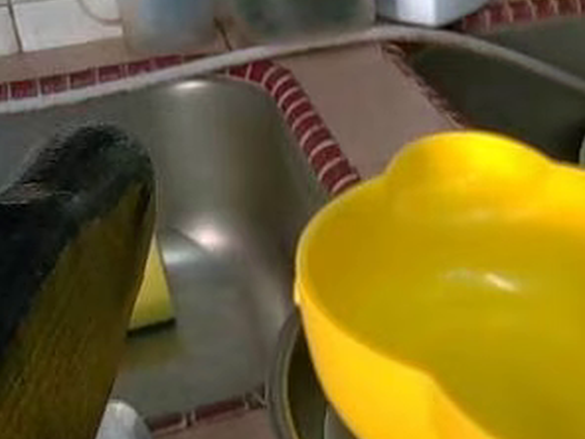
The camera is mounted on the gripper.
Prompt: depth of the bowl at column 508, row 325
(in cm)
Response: about 24.5 cm

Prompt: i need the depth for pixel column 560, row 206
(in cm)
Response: about 25.0 cm

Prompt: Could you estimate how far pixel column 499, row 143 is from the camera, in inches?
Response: about 10.5 in

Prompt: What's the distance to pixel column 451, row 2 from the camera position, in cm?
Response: about 54.6 cm

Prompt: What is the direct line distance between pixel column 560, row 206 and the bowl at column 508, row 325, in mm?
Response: about 41 mm

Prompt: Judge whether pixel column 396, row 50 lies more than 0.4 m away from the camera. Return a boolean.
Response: true

